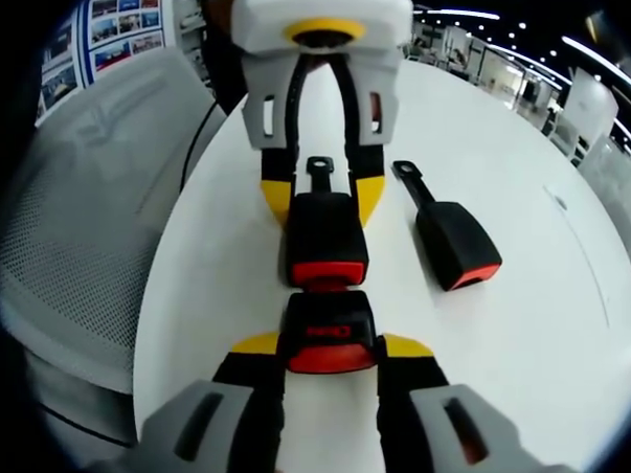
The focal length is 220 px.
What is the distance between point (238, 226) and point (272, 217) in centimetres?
3.1

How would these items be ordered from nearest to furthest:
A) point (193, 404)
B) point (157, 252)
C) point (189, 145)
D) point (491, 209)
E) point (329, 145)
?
point (193, 404), point (157, 252), point (491, 209), point (329, 145), point (189, 145)

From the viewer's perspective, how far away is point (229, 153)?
25.6 cm

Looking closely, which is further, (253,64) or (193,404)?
(253,64)

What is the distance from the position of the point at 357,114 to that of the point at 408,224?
106 millimetres

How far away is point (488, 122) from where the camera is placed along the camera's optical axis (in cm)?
40.1

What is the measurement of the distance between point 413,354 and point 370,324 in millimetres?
33

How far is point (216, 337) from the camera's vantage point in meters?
0.13

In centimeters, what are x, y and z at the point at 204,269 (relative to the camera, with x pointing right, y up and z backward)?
(-8.7, -2.5, -15.7)

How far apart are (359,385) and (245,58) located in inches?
7.84

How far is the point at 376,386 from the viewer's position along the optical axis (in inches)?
4.20

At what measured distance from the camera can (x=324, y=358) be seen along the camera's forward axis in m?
0.10

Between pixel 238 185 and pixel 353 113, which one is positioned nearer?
pixel 353 113

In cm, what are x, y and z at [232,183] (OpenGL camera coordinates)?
(-8.7, 5.5, -21.7)

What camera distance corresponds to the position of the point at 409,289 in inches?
5.71

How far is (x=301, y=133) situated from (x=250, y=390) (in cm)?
29.5

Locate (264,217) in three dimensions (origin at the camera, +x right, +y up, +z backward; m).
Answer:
(-0.044, 0.017, -0.187)

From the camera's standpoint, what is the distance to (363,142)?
126 mm

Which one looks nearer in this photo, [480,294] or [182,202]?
[480,294]

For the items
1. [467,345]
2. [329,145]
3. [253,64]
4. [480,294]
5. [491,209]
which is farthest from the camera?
[329,145]

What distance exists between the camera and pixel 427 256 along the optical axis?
0.16m

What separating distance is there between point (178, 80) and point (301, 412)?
438mm

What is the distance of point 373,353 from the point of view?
0.10 m
